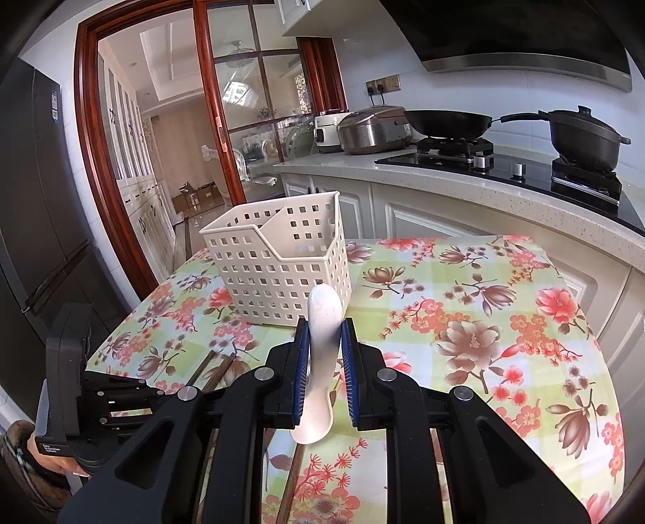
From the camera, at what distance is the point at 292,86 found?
131.7cm

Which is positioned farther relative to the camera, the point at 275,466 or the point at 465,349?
the point at 465,349

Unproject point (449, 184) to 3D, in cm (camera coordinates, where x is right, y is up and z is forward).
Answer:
(26.8, 17.6, 46.6)

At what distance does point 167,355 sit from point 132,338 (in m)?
0.126

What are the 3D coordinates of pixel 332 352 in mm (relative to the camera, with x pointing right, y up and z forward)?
(4, -43, 121)

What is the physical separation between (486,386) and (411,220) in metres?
0.537

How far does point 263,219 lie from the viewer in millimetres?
321

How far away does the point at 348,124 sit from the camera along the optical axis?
956 mm

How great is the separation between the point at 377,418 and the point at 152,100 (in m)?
5.058

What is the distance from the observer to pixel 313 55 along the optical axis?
120.8cm

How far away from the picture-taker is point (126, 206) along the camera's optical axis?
1.256 meters

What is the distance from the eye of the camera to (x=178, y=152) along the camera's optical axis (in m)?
4.479

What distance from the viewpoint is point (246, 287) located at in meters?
0.293

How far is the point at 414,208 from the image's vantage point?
626 millimetres

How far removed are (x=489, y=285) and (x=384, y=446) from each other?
263 mm

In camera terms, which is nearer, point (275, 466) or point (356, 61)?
point (275, 466)

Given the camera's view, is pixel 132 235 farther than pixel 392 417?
Yes

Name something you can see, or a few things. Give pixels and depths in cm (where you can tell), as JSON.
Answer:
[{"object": "wooden glass door", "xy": [258, 121]}, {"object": "rice cooker", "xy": [371, 129], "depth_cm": 92.0}, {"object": "pan", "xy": [448, 121], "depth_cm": 56.2}, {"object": "black pot", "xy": [585, 137]}]
